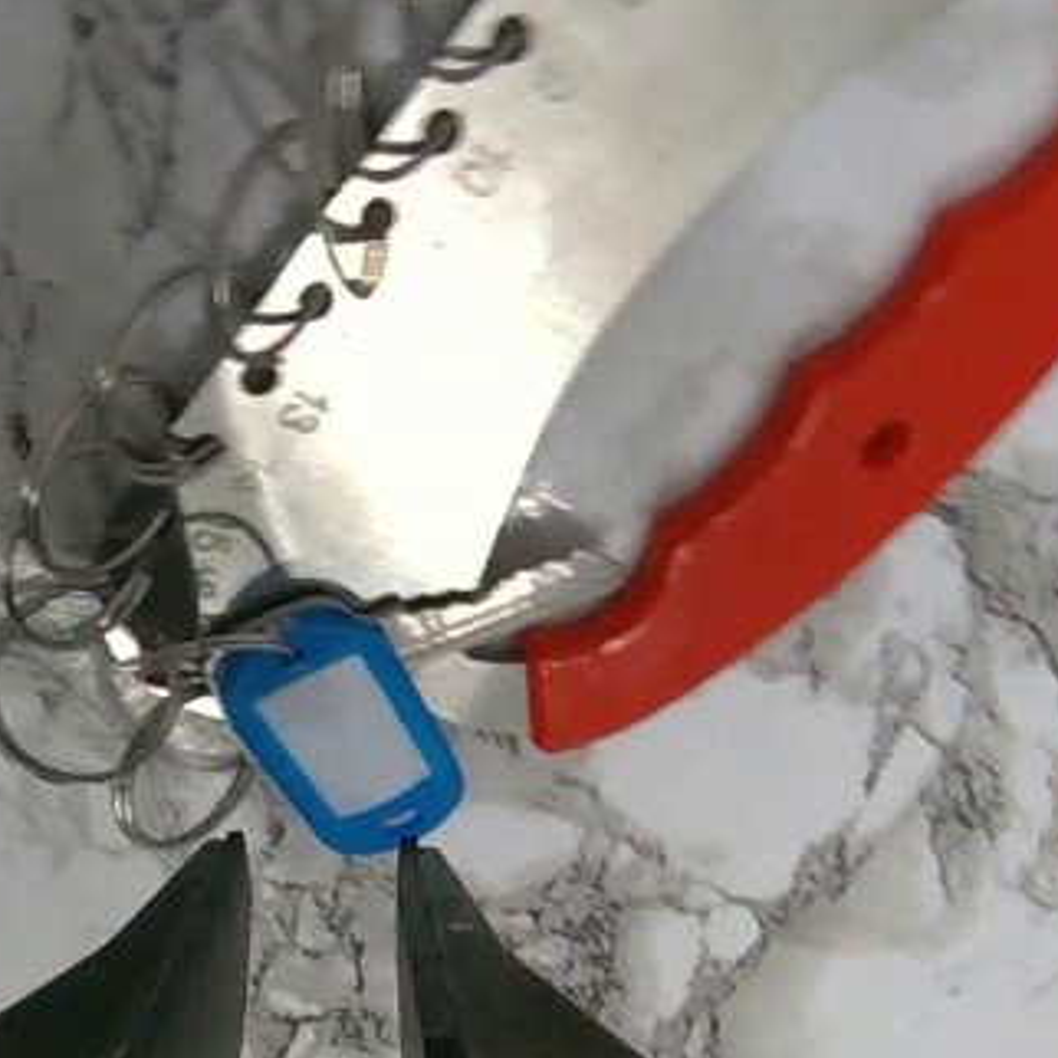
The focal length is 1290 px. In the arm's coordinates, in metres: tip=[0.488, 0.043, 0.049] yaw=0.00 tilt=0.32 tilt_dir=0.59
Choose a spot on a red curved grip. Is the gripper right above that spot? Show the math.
Red curved grip: at (888, 409)
Going straight down, the gripper lands at: (284, 761)
Error right in the image: about 0.077 m
Error up in the image: about 0.038 m
Image right, in the arm's axes = (cos(yaw), sin(yaw)) = (cos(0.00), sin(0.00)) = (1.000, 0.000)
Image up, in the arm's axes = (-sin(yaw), cos(yaw)) = (0.000, 1.000)
Move = error right * image right + error up * image up = 0.077 * (1.000, 0.000) + 0.038 * (0.000, 1.000) = (0.077, 0.038) m
Goal = tip + move = (0.488, 0.043) + (0.077, 0.038) = (0.565, 0.081) m
Length of the move = sqrt(0.077^2 + 0.038^2) = 0.086 m
Lined up (within 0.02 m)? 0.086 >= 0.02, so no
